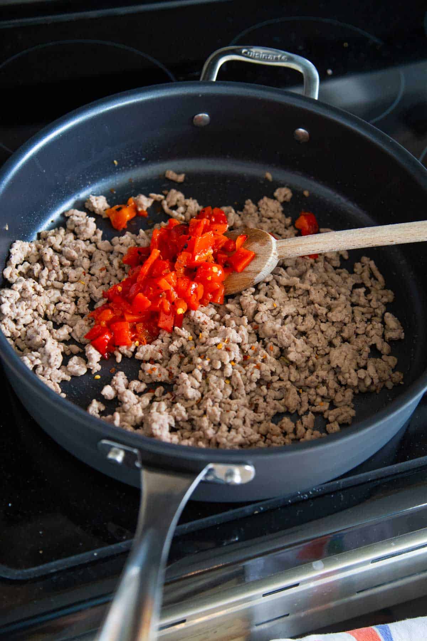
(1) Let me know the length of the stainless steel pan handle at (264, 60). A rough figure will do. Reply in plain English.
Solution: I'd put the stainless steel pan handle at (264, 60) at 0.09 m.
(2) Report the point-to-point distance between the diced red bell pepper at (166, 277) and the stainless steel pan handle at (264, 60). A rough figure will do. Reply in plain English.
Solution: Roughly 0.20 m in a straight line.
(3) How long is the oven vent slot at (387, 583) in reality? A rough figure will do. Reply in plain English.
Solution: It measures roughly 0.04 m.
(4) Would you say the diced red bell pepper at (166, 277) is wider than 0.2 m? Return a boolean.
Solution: False
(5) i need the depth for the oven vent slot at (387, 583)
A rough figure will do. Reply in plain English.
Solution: 0.62 m.
